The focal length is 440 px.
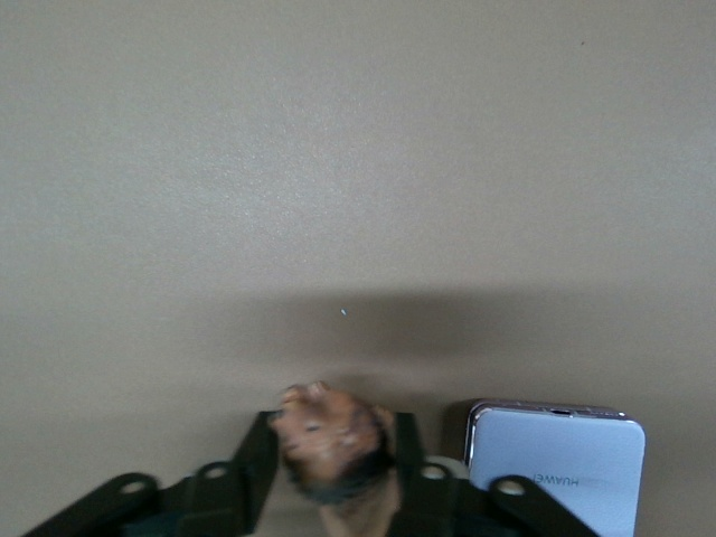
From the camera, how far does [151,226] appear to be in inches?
7.57

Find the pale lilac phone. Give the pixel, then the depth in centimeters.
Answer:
(554, 471), 19.4 centimeters

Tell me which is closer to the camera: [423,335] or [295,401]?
[295,401]

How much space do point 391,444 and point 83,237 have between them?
0.160 metres

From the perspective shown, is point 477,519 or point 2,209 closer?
point 477,519

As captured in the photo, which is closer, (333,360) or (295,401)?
(295,401)

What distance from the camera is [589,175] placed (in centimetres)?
19.4

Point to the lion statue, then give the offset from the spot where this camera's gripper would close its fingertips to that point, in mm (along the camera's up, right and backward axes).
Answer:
(327,442), offset (9, -1, 27)

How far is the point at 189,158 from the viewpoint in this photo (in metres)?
0.191

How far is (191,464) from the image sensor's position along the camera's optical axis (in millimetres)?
200

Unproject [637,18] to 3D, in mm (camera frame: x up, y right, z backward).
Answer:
(112, 121, -189)

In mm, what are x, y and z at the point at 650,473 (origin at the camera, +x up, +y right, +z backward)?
(-95, 137, -204)

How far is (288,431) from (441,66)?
0.530 feet

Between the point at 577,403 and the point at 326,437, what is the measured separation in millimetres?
129

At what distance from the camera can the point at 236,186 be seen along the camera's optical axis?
192mm

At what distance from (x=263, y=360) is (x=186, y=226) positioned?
0.228 feet

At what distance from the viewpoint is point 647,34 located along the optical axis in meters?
0.190

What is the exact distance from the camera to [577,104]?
19.2 centimetres

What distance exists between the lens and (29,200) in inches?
7.51
